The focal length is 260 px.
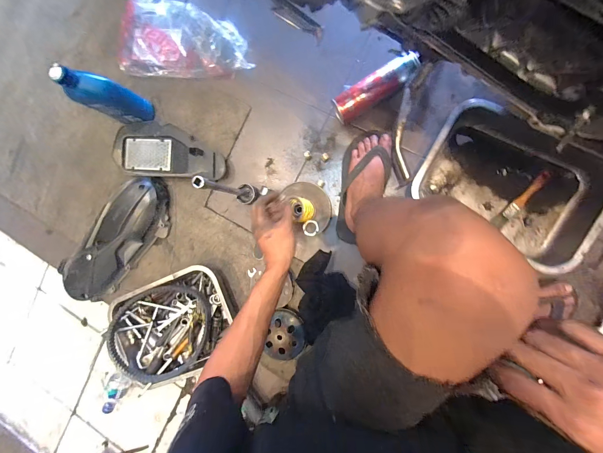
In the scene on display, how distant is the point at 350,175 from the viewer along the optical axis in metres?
0.639

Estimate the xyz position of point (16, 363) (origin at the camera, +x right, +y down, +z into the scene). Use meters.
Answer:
(-1.053, 0.505, 0.968)

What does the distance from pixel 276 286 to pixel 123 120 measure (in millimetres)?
693

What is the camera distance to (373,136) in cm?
65.0

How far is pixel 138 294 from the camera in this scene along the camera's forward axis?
758 millimetres

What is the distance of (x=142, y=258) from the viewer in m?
0.789

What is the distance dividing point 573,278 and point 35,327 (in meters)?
1.678

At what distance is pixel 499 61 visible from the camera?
16.32 inches

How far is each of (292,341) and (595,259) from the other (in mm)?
731

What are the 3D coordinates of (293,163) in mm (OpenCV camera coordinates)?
(-23, -176, 726)

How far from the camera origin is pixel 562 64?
1.276 feet

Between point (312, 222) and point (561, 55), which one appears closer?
point (561, 55)

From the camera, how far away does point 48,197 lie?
85.9 centimetres

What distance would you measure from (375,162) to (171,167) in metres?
0.572

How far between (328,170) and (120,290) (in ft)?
2.350

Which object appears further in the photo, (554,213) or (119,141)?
(119,141)

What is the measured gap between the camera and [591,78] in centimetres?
36.9

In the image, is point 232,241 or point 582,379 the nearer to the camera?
point 582,379

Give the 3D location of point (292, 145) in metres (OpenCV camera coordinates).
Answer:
(-0.024, -0.224, 0.726)

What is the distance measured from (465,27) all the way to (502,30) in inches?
2.08

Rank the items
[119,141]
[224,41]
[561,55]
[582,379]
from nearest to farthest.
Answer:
[582,379], [561,55], [224,41], [119,141]

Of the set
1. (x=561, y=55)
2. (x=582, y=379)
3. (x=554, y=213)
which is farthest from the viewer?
(x=554, y=213)

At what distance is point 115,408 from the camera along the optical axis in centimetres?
84.4
